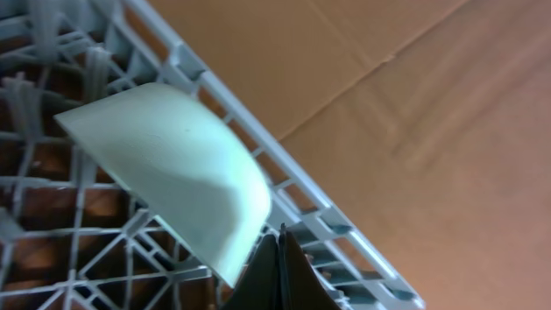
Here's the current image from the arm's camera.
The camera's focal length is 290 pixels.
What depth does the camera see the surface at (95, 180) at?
approximately 22.8 cm
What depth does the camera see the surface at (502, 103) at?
approximately 21.3 cm
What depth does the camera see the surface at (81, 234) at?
approximately 21.6 cm
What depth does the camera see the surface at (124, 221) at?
approximately 24.0 cm
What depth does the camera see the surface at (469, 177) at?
approximately 25.8 cm
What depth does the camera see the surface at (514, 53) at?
approximately 19.3 cm
